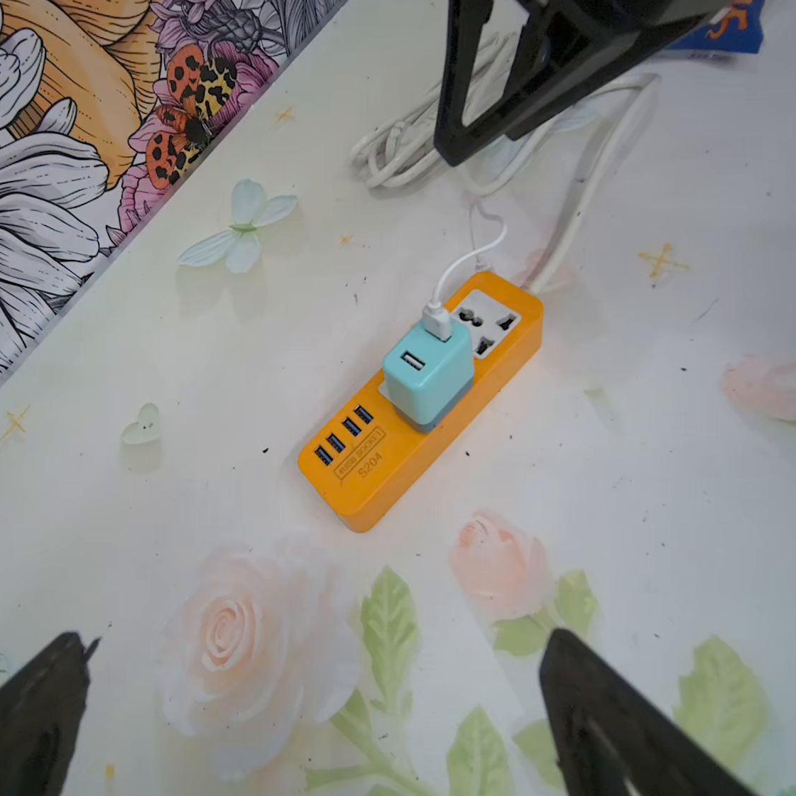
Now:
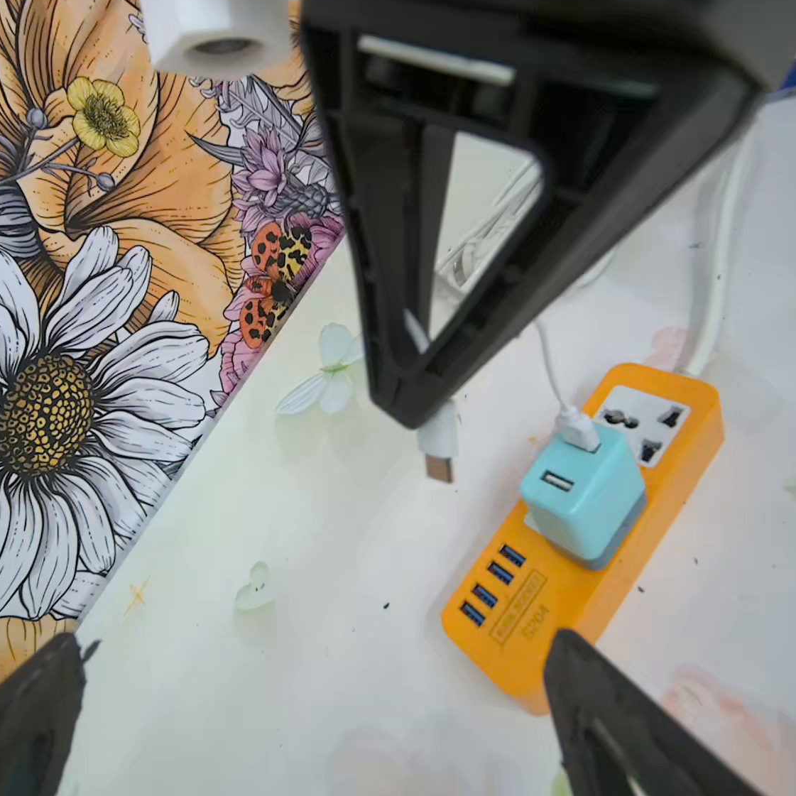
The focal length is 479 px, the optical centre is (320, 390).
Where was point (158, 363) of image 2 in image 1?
[47, 181]
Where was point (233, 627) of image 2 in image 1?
[117, 458]
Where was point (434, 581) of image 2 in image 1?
[299, 430]
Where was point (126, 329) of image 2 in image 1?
[9, 131]
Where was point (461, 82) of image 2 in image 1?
moved
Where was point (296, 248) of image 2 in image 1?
[218, 83]
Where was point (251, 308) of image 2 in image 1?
[161, 142]
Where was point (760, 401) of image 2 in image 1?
[587, 323]
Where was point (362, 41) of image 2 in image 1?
moved
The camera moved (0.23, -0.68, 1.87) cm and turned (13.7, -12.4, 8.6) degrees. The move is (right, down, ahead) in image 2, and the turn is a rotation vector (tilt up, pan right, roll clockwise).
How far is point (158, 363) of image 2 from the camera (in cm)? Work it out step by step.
In image 1: (47, 181)
Lens distortion: small, but non-square pixels can throw off triangulation
Depth ≈ 49.9 cm
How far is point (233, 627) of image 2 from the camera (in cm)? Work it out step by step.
In image 1: (117, 458)
Lens distortion: small, but non-square pixels can throw off triangulation
Depth ≈ 34.1 cm
